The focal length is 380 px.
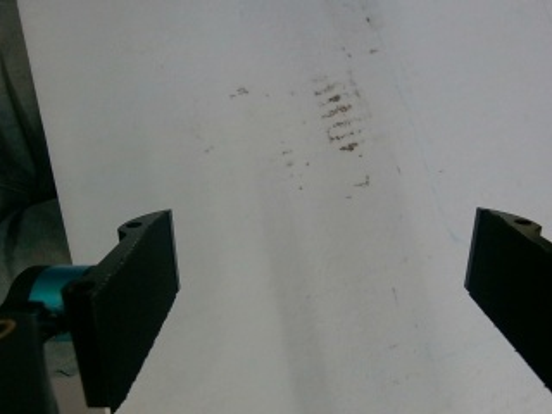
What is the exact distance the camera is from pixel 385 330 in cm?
30.5

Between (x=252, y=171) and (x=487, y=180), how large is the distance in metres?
0.210

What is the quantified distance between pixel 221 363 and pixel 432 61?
323 mm

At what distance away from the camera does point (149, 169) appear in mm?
307

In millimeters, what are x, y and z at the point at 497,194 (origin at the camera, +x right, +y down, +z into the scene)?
(199, -12, 332)

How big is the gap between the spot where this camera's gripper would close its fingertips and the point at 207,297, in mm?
206

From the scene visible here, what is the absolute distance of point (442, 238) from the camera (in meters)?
0.321

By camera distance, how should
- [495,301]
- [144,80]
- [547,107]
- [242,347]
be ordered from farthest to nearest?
[547,107], [144,80], [242,347], [495,301]

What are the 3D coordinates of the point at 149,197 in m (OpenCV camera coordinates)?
(-0.102, -0.008, 0.304)

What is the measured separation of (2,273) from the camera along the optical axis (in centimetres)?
37.0

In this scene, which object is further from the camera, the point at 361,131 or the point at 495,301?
the point at 361,131

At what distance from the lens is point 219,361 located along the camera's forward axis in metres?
0.290

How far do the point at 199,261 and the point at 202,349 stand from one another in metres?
0.068

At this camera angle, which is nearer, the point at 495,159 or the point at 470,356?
the point at 470,356

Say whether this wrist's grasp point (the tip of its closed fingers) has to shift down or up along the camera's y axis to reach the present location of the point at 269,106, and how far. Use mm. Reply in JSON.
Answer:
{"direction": "up", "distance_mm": 94}

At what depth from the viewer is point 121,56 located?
32.0 cm

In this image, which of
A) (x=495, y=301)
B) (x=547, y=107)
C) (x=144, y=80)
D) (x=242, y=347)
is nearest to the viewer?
(x=495, y=301)

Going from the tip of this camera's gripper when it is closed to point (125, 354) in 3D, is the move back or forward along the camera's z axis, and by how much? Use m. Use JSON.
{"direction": "back", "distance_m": 0.039}

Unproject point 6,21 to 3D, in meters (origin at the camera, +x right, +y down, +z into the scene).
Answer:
(-0.303, -0.208, 0.423)

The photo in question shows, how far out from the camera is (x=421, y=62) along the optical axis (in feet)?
1.127

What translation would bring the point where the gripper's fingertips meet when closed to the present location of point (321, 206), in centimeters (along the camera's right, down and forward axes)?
(2.8, -0.7, 20.3)

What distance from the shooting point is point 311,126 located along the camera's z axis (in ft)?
1.066

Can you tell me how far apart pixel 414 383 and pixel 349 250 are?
0.119 metres

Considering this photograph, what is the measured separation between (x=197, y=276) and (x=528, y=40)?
38.2 cm

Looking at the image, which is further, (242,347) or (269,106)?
(269,106)

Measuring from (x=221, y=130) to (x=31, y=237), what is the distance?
25.0cm

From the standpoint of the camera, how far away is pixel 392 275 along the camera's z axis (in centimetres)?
31.2
